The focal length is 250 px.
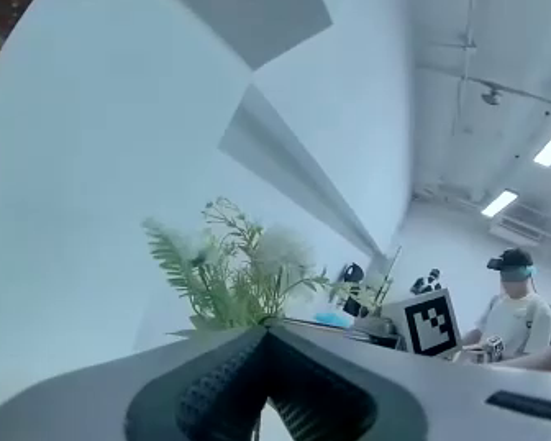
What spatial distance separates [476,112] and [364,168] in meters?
1.652

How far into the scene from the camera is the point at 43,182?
0.258 m

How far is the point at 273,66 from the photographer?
0.519 m

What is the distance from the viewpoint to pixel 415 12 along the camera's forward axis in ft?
4.229

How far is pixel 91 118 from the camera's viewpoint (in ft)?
0.913

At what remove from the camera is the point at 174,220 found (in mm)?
452

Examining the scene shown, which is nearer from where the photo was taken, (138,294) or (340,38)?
(138,294)

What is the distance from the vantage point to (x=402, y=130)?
6.340 ft

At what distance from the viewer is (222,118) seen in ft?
1.471

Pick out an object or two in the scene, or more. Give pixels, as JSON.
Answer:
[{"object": "cap", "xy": [512, 259]}]

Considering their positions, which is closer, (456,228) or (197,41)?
(197,41)

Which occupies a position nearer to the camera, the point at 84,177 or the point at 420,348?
the point at 420,348

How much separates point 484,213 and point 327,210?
3.800 meters

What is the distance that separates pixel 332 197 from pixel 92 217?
3.709 feet

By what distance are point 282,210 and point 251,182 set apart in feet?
0.899

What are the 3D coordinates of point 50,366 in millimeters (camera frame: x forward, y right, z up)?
(324, -414, -279)

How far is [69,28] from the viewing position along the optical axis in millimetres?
205

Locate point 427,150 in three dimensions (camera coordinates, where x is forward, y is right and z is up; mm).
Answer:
(2889, 1962, 891)
